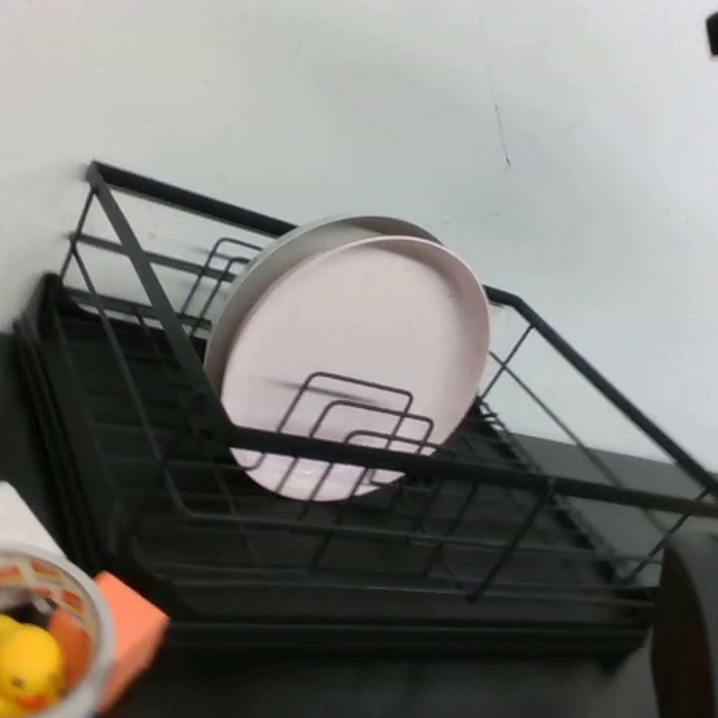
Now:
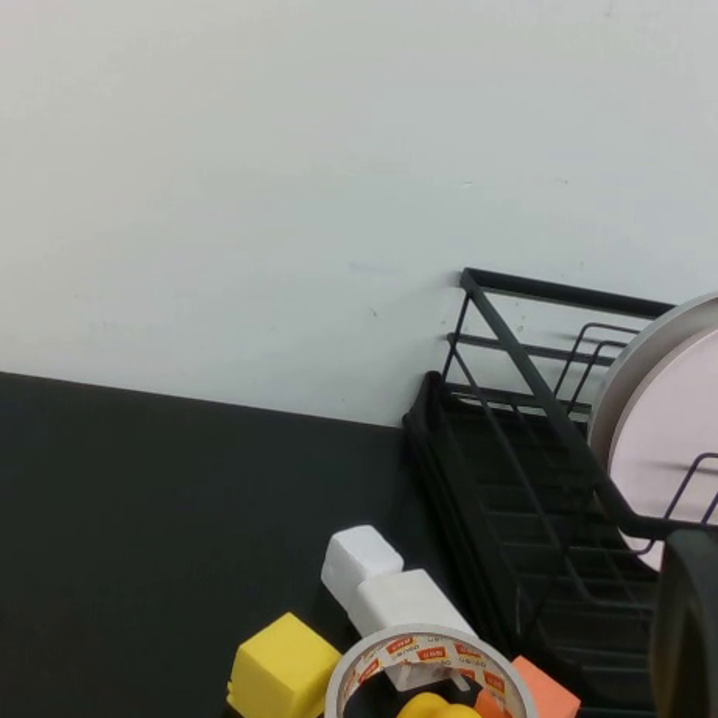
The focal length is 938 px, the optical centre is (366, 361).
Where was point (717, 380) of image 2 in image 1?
[333, 302]
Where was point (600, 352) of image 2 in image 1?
[230, 269]
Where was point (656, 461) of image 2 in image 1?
[270, 378]
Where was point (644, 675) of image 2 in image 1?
[240, 588]
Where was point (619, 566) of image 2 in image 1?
[226, 481]
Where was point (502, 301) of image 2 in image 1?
[132, 203]
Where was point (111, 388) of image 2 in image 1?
out of view
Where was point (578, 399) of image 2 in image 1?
[205, 315]
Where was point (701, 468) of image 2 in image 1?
[312, 386]
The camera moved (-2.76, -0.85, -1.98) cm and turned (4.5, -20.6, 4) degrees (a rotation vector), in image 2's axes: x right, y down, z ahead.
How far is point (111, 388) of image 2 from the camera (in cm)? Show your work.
Same point in image 1: out of view, so can't triangulate
Estimated depth: about 67.6 cm
